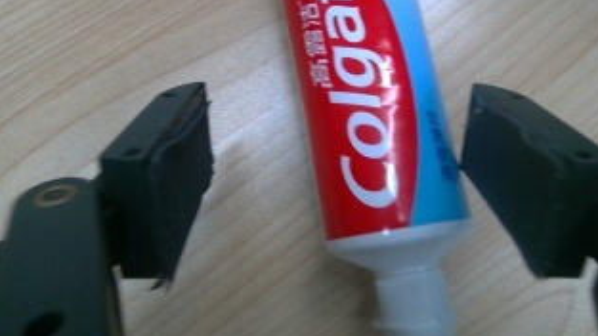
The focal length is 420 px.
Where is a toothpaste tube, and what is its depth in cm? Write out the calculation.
Pixel: (386, 167)
Edges: (308, 125), (440, 100)
Apparent size = √((440 − 308)² + (125 − 100)²) = 134 px
True size ≈ 3.4 cm
Distance = focal length × true size / apparent size = 420 × 3.4 / 134 = 10.7 cm
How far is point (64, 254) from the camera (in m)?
0.058
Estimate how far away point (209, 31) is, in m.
0.139
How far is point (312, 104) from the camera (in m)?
0.111
